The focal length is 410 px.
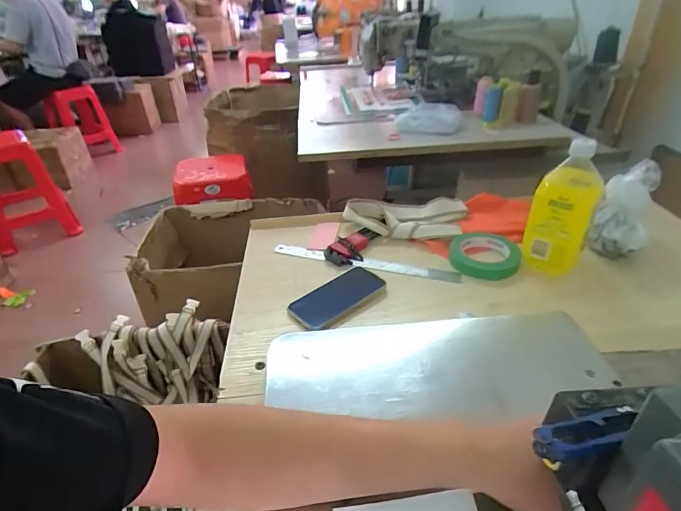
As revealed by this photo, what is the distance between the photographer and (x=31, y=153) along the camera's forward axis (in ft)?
7.068

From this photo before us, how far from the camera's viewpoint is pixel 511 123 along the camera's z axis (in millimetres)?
1279

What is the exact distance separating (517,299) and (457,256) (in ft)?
0.382

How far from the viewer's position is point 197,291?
1.161 m

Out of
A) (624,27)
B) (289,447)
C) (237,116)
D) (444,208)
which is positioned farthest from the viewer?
(237,116)

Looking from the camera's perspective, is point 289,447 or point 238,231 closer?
point 289,447

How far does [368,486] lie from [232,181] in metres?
1.480

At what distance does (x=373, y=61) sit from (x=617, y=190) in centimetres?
128.5

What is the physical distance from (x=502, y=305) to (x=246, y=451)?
411 mm

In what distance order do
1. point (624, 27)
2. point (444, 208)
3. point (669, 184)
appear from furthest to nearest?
point (624, 27), point (669, 184), point (444, 208)

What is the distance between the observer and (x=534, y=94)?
1239 millimetres

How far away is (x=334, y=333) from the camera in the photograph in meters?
0.556

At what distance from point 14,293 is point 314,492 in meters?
2.083

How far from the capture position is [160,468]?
0.319m

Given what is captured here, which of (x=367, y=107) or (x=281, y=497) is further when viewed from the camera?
(x=367, y=107)

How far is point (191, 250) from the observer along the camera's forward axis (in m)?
1.499

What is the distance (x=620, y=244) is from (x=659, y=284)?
8.3cm

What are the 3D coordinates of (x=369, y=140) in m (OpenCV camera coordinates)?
(0.089, -0.353, 1.251)

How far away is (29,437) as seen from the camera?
24.3 cm

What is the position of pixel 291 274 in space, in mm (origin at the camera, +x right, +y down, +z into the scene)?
(-83, 32, 689)

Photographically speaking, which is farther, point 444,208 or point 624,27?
point 624,27

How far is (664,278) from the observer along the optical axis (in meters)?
0.617

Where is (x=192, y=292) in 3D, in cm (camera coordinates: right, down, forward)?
(-42.3, 10.7, 116.6)
